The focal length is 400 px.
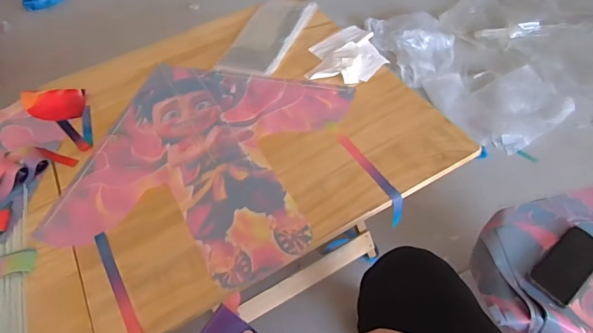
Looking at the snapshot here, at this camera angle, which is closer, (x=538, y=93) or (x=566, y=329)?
(x=566, y=329)

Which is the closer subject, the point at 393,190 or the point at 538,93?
the point at 393,190

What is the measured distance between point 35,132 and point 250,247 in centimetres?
60.0

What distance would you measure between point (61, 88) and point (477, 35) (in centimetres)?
155.6

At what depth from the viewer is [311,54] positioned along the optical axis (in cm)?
98.3

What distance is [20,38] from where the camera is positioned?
2006 millimetres

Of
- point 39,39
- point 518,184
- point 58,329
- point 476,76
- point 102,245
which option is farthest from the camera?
point 39,39

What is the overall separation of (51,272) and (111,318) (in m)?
0.155

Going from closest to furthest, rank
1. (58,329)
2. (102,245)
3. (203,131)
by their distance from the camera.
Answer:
(58,329), (102,245), (203,131)

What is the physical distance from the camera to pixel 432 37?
1.686m

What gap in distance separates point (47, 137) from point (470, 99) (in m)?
1.377

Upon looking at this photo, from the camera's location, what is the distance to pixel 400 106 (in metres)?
0.893

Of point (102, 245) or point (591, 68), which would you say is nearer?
point (102, 245)

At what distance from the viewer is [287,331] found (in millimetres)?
1081

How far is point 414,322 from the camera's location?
64.4 cm

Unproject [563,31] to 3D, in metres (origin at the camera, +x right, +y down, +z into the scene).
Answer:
(1.103, -0.558, 1.653)

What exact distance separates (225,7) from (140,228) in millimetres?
1579

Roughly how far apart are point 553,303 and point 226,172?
2.073 feet

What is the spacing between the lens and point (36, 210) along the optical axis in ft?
2.578

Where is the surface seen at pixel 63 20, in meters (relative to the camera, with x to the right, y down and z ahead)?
(-1.230, -0.771, 2.110)

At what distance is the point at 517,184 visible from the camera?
4.565 feet

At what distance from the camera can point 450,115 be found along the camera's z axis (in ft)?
4.846

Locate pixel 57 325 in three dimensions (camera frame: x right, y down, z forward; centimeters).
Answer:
(-39.0, 26.0, 65.2)
